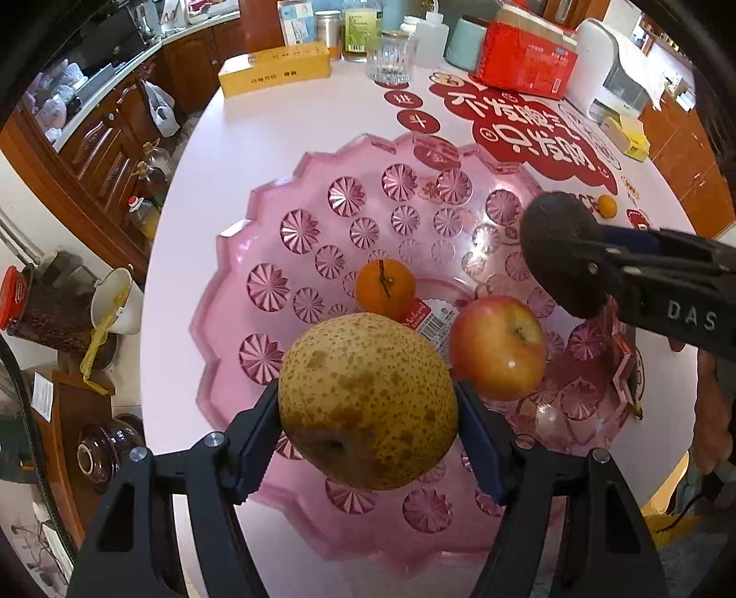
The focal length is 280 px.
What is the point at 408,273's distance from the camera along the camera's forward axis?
0.180 meters

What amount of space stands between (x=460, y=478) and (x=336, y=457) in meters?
0.097

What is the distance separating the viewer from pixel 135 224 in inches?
35.42

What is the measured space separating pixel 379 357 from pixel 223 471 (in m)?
0.059

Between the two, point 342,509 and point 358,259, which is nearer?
point 342,509

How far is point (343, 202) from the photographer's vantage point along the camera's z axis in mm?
187

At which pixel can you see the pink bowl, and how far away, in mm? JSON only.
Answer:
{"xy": [258, 285], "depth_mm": 155}

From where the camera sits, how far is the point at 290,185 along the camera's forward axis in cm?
16.5

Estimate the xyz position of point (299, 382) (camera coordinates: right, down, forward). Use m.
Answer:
(-0.021, 0.022, 0.087)

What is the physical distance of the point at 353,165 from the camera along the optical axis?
0.593 ft

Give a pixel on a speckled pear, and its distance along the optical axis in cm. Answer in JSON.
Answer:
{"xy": [368, 400], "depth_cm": 7.9}

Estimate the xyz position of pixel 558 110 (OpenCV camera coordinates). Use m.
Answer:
(0.425, -0.446, 0.392)

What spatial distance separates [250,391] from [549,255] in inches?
6.73

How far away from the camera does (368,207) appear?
19.5 cm

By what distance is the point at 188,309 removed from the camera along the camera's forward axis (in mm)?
197

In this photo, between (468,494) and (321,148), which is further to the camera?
(321,148)

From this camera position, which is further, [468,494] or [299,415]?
[468,494]

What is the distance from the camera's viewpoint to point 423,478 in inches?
5.44

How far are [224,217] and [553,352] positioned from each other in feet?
0.983
